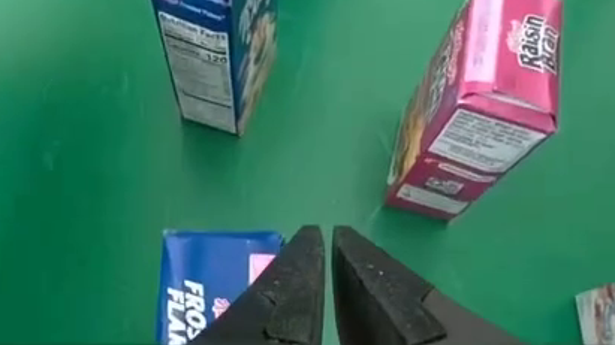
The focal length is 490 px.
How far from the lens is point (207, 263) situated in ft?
0.49

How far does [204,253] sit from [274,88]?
19.3 centimetres

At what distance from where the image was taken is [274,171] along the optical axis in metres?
0.30

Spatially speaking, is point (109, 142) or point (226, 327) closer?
point (226, 327)

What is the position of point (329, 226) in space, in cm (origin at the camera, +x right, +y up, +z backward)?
(1.3, -3.2, -28.8)

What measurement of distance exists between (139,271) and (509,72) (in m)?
0.21

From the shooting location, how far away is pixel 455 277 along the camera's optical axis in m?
0.28

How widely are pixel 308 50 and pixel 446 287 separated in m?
0.18

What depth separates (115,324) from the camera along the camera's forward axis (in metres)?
0.25

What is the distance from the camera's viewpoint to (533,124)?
19.1cm

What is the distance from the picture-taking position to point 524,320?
27.6 cm

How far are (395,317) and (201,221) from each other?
22.8 centimetres

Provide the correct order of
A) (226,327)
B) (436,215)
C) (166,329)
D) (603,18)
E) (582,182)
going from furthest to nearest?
(603,18), (582,182), (436,215), (166,329), (226,327)

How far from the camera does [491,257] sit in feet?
0.95

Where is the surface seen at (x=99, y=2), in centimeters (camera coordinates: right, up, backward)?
(-15.2, 12.5, -34.3)

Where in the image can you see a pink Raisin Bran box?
(476, 97)

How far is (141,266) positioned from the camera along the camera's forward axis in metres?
0.27

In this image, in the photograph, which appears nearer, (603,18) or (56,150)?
(56,150)
